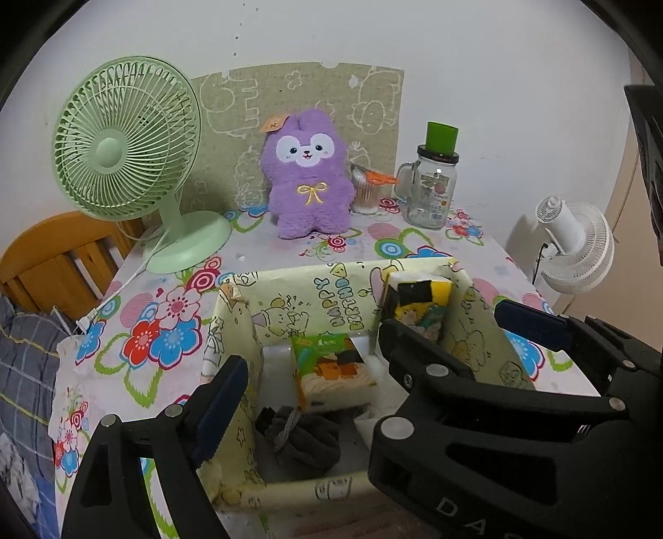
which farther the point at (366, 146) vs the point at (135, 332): point at (366, 146)
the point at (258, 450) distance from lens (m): 0.16
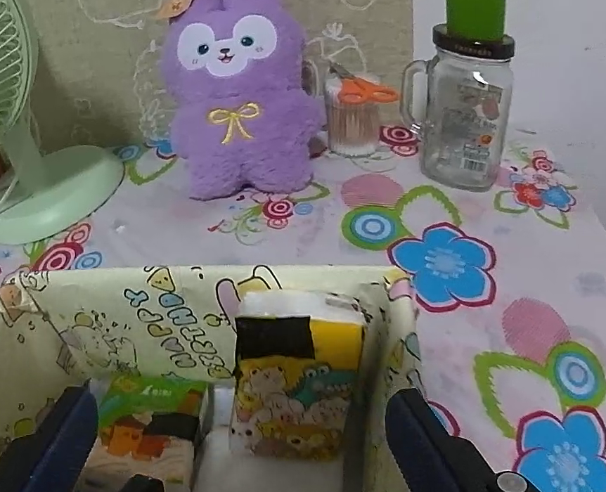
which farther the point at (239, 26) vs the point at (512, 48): point at (239, 26)
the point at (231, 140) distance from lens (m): 0.36
